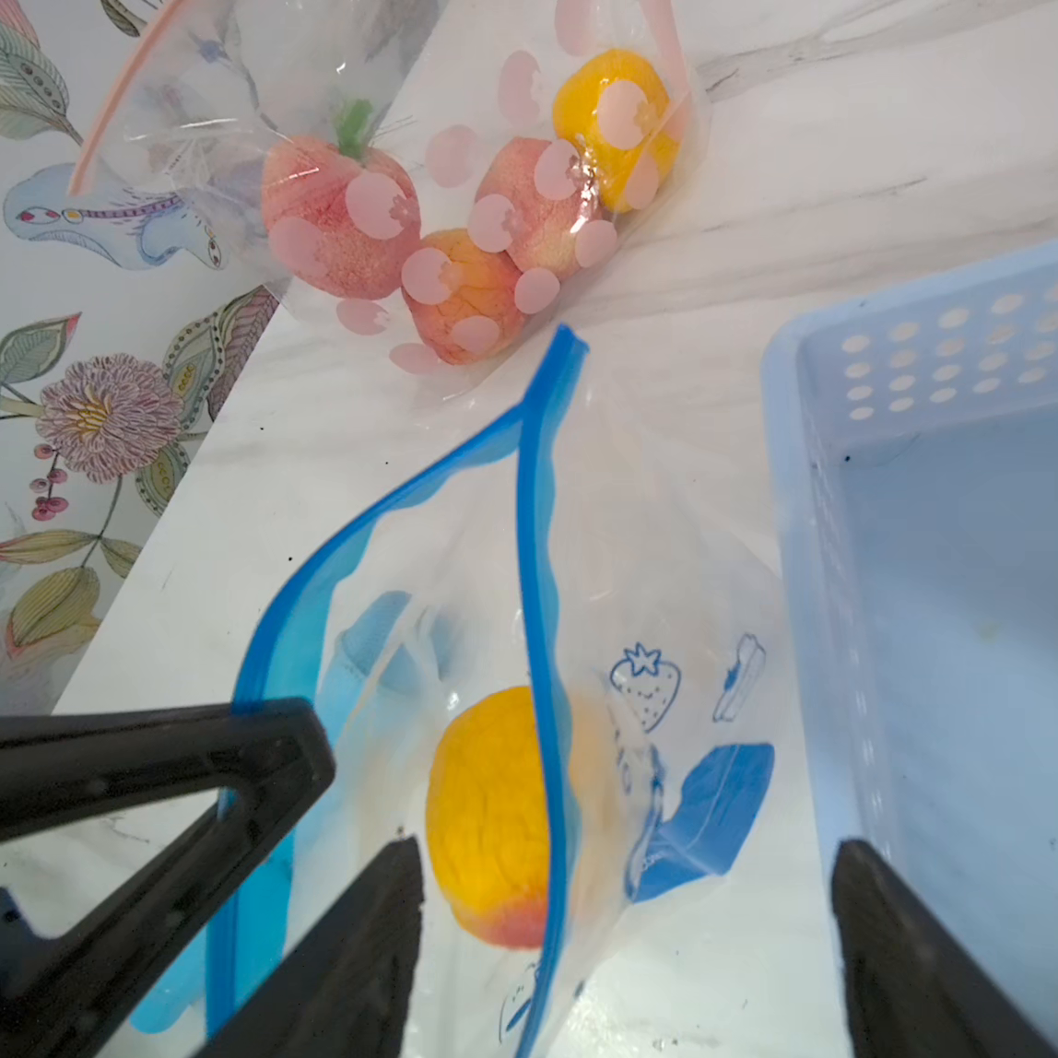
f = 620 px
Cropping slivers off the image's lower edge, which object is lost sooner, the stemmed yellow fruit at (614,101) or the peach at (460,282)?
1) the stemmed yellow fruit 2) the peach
2
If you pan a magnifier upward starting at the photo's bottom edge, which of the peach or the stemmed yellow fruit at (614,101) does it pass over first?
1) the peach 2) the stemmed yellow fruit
1
